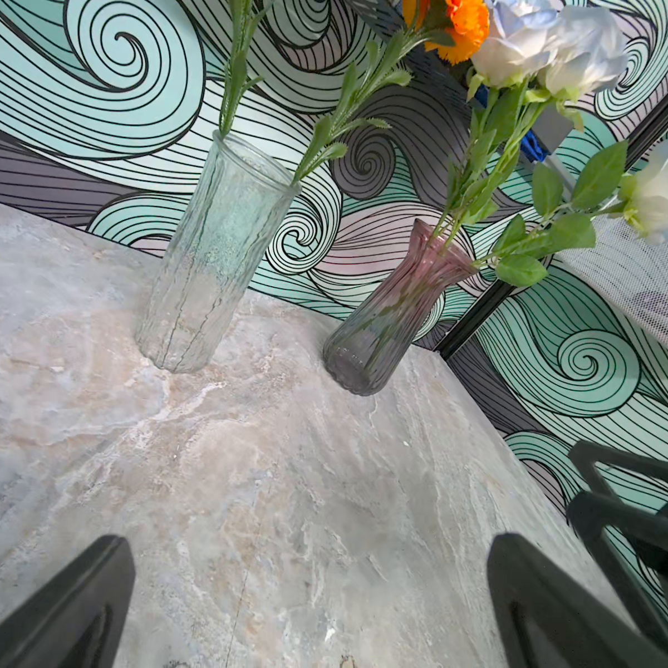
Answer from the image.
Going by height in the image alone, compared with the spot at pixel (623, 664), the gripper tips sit higher.
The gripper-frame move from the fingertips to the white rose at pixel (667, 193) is 31.7 cm right, 4.8 cm up and 28.8 cm forward.
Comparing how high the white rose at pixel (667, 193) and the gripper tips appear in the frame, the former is higher.
